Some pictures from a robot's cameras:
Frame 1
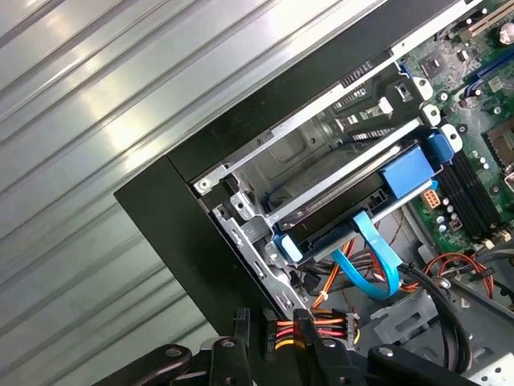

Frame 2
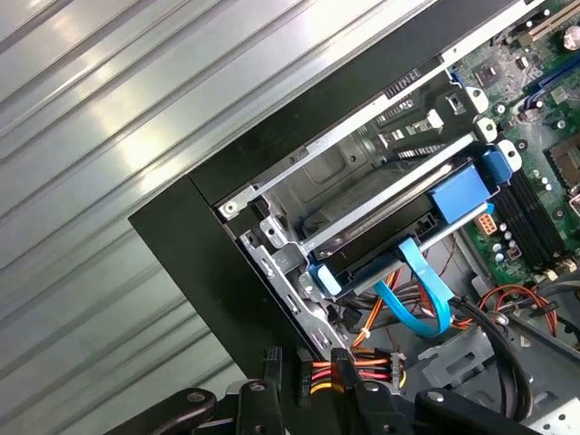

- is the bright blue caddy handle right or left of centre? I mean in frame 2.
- Right
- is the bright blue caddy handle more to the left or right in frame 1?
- Right
